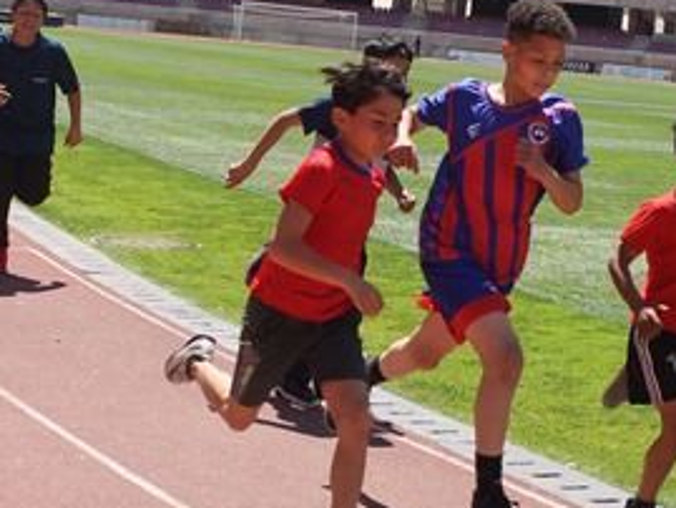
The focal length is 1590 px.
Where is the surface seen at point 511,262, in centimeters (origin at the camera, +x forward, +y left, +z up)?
(654, -72, -4)

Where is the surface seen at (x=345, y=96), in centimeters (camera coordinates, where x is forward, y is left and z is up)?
(586, -3, 58)

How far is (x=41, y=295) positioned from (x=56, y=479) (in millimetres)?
4383

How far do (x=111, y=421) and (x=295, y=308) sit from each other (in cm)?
215

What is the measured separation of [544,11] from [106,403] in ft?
10.6

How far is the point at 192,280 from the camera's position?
39.2 ft

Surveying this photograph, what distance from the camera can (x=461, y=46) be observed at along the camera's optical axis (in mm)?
70604

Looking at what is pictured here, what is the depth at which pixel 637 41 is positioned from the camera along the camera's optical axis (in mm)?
72417

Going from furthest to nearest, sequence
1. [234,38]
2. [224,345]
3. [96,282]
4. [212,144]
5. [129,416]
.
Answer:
[234,38], [212,144], [96,282], [224,345], [129,416]

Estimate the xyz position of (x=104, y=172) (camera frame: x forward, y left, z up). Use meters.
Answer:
(18.08, 2.64, 0.92)

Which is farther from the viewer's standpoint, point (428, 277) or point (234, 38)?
point (234, 38)

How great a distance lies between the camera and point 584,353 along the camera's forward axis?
1033 cm

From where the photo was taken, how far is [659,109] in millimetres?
41344

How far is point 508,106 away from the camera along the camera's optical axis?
6.53 m

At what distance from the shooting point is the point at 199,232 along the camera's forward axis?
14.3m

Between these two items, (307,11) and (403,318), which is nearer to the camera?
(403,318)

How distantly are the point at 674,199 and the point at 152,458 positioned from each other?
8.57 ft

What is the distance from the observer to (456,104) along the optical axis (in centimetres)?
659

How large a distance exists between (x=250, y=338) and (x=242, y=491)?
999mm

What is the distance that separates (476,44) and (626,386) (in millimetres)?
64285

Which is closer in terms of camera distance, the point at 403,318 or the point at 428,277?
the point at 428,277

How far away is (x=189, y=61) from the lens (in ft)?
146

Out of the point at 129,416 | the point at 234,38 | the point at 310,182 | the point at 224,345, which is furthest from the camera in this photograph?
the point at 234,38
